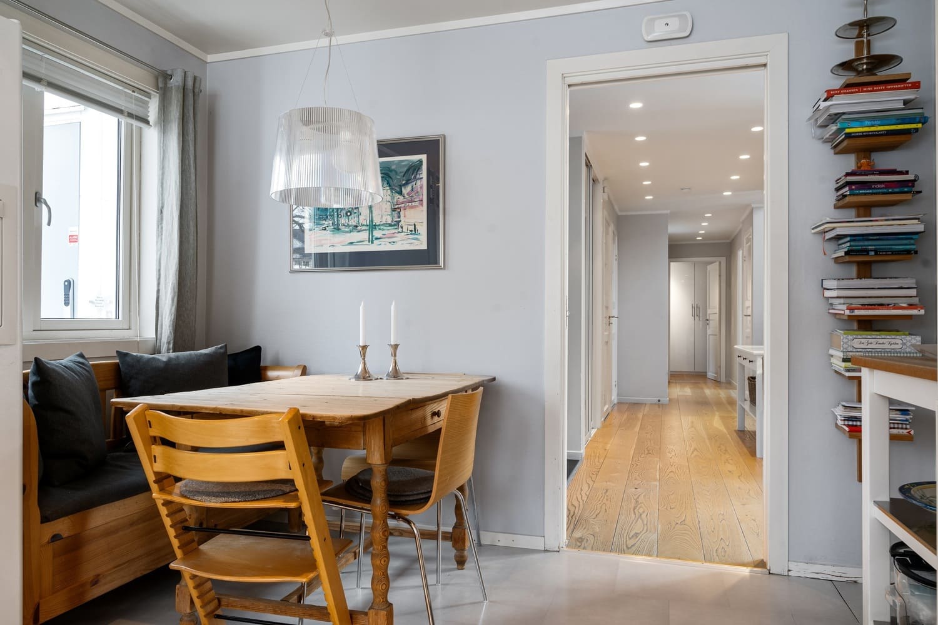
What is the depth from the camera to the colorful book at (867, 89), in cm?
226.0
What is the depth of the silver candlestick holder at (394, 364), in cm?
265.4
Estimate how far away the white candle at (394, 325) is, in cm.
256.2
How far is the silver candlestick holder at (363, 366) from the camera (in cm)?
263.3
